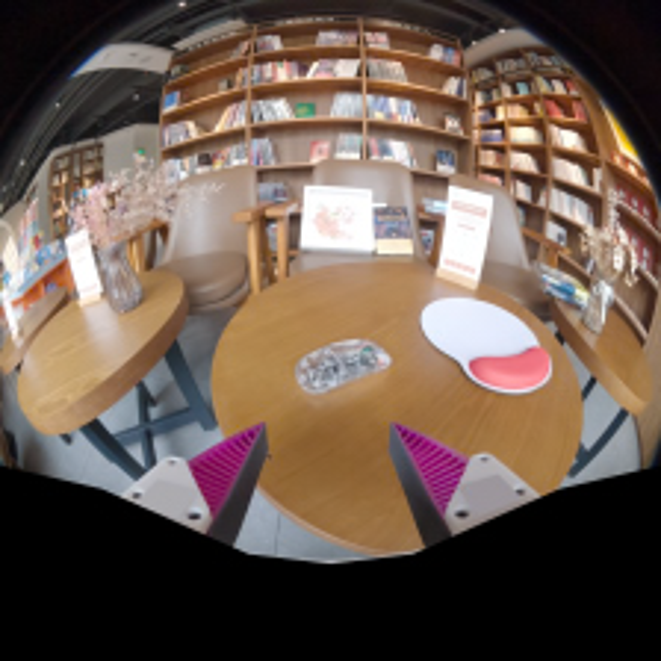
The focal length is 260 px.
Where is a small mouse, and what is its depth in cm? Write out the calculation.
Position in the image: (340, 367)
Edges: (296, 379), (379, 348)
Size in pixels = sqrt((379 - 296)^2 + (379 - 348)^2) = 89 px
Real size ≈ 10.9 cm
Depth = focal length * real size / size in pixels = 260 * 10.9 / 89 = 31.8 cm
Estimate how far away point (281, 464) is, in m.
0.209
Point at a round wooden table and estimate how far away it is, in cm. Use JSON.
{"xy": [355, 444], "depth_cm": 22.9}
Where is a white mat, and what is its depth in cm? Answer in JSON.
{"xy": [482, 334], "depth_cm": 37.7}
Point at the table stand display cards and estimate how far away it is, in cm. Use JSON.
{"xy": [340, 216], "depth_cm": 100.1}
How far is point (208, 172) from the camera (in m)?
0.991
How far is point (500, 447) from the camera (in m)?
0.208
